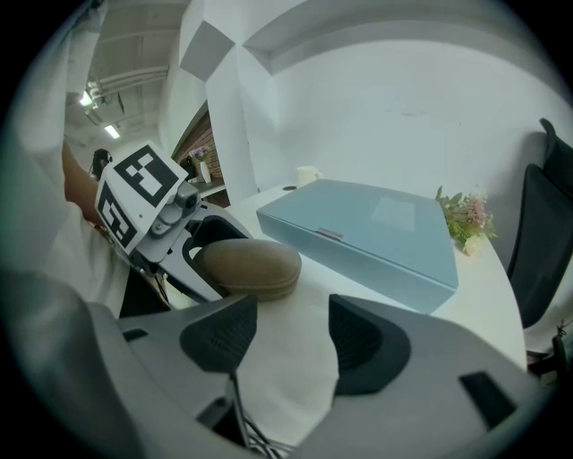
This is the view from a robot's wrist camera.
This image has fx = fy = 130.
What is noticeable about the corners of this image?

The corners are dark, as in a view through a wide-angle lens.

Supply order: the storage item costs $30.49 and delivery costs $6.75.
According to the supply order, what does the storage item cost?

The storage item costs $30.49.

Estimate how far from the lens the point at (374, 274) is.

Roughly 14.3 cm.

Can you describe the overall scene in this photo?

A white table stands in a white-walled room, with several objects on it and a bunch of flowers towards the right. Gripper jaws reach in from the bottom of the view, and another gripper device is at the left next to a person. A black chair is at the far right.

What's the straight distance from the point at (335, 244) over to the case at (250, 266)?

Roughly 10.6 cm.

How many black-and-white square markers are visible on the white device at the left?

Two markers

